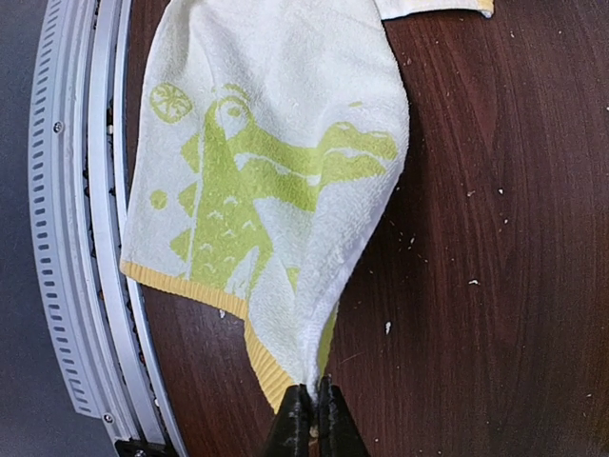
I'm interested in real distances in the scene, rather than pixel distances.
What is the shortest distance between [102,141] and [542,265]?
0.36 meters

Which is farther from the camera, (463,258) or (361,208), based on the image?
(463,258)

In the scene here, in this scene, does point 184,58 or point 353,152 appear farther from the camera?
point 184,58

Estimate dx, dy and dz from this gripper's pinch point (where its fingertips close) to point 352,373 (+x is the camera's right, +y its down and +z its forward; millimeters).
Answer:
(29, 51, 122)

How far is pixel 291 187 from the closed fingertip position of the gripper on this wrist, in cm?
12.1

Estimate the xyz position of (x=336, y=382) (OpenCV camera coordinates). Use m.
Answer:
(0.020, 0.113, 0.215)

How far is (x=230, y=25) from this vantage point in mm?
204

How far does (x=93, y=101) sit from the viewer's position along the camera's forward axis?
0.22m

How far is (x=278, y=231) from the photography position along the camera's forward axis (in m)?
0.17

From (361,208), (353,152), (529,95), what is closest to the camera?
(361,208)

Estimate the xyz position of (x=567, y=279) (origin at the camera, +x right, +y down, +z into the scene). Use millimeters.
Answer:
(205, 42, 197)

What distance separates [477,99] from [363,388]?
8.86 inches

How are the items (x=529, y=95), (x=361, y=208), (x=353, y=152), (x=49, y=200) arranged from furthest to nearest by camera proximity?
(x=49, y=200) → (x=529, y=95) → (x=353, y=152) → (x=361, y=208)

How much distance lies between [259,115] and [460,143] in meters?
0.14

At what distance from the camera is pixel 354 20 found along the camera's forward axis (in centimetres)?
19.8

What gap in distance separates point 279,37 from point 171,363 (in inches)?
10.15

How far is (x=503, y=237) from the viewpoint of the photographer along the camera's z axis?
20.1 cm

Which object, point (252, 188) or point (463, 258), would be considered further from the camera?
point (463, 258)

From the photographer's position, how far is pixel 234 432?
0.23 metres

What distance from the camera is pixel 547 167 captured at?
195 mm

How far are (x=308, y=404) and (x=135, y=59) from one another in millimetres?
273

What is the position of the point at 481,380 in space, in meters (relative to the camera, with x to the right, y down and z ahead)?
(0.133, 0.119, 0.206)

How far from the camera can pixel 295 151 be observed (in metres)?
0.19

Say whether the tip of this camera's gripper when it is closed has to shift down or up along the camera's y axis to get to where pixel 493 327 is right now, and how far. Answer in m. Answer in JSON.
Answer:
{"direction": "down", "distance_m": 0.020}

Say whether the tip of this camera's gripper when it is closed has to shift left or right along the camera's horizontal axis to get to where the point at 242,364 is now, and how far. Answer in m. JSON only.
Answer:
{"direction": "left", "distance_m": 0.051}

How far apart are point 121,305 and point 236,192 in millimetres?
137

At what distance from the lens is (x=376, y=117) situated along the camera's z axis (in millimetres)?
178
